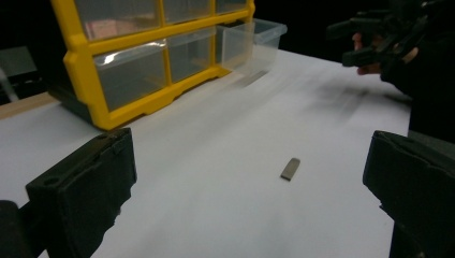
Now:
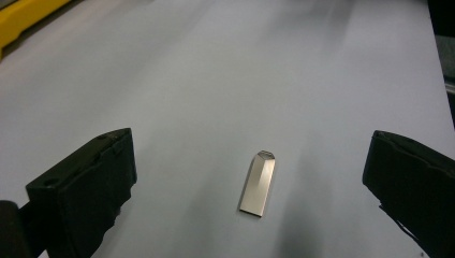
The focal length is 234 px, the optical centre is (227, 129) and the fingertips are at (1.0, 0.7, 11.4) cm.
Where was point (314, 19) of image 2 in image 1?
[336, 104]
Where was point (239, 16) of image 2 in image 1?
[293, 99]
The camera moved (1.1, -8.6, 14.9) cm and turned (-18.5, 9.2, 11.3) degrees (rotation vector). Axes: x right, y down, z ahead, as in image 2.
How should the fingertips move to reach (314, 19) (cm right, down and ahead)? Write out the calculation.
Match in image 1: (336, 104)
Lens distortion: small
Without the rotation = (336, 104) rotated by (18.5, -9.2, -11.3) degrees = (287, 7)
Shift in x = 287 - 314 = -27 px
Pixels from centre = 287 - 227 = 60 px
Depth = (focal length * move right - pixels from centre * move ahead) / shift = (234 * 1.1 - 60 * 14.9) / (-27) = (257.4 - 894) / (-27) = -636.6 / (-27) = 23.6 cm
Right of the camera = (x - centre x) * depth / focal length = (314 - 227) * 23.6 / 234 = 8.8 cm
Down from the camera = (y - centre y) * depth / focal length = (19 - 129) * 23.6 / 234 = -11.1 cm
From the fingertips = (right, down, depth) - fingertips = (8.8, -11.1, 23.6) - (1.0, 0.7, 11.4) = (7.8, -11.8, 12.2) cm
Between the fingers? no
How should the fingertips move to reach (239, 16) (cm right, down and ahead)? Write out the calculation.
Match in image 1: (293, 99)
Lens distortion: small
Without the rotation = (293, 99) rotated by (18.5, -9.2, -11.3) degrees = (243, 8)
Shift in y = 8 - 16 = -8 px, too small to triangulate
Estimated depth: about 23.7 cm
Right of the camera = (x - centre x) * depth / focal length = (239 - 227) * 23.7 / 234 = 1.2 cm
Down from the camera = (y - centre y) * depth / focal length = (16 - 129) * 23.7 / 234 = -11.4 cm
From the fingertips = (right, down, depth) - fingertips = (1.2, -11.4, 23.7) - (1.0, 0.7, 11.4) = (0.2, -12.1, 12.3) cm
Between the fingers? no
